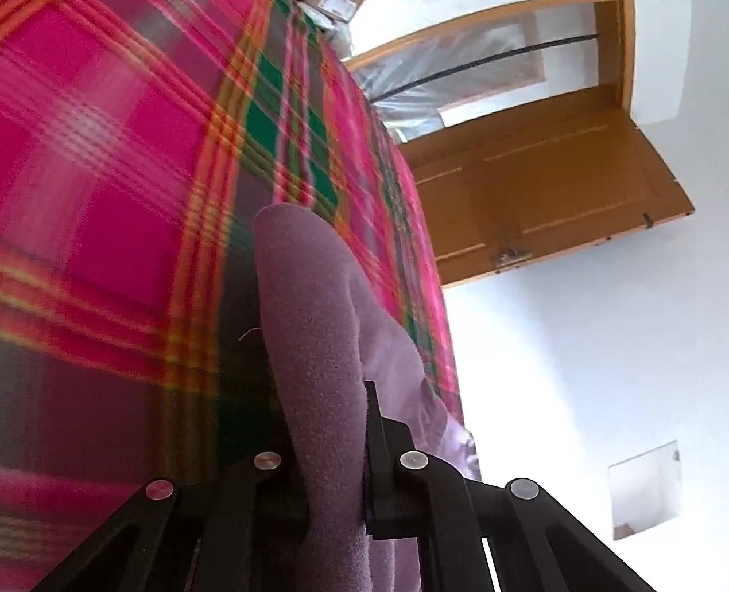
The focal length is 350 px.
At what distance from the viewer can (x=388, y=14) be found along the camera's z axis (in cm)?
109.8

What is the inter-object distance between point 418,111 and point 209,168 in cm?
207.8

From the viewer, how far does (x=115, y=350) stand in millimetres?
107

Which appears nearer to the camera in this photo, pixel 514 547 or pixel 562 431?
pixel 514 547

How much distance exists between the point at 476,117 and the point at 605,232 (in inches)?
43.62

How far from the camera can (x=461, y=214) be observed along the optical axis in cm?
171.8

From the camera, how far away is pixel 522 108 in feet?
5.92

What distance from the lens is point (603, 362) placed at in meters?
1.38

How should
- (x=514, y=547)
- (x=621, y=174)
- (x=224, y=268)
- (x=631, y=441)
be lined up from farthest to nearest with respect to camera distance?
1. (x=621, y=174)
2. (x=631, y=441)
3. (x=224, y=268)
4. (x=514, y=547)

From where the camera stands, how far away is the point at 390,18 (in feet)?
3.65

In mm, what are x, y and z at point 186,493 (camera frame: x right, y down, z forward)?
(-44, 50, 72)

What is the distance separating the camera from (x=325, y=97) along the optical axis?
41.0 centimetres

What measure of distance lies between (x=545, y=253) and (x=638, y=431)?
3.185 ft

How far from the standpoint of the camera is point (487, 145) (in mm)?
1812

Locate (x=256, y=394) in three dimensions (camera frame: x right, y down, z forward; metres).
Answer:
(-0.055, 0.051, 0.173)

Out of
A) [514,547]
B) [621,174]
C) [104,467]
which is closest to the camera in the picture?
[514,547]

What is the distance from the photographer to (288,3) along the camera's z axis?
0.40 m

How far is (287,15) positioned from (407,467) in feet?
1.80

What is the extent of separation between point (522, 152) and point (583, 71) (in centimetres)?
81.7

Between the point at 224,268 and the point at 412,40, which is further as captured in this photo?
the point at 412,40

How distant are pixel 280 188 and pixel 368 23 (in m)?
1.35

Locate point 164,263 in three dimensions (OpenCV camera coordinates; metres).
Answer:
(-0.089, -0.015, 0.140)
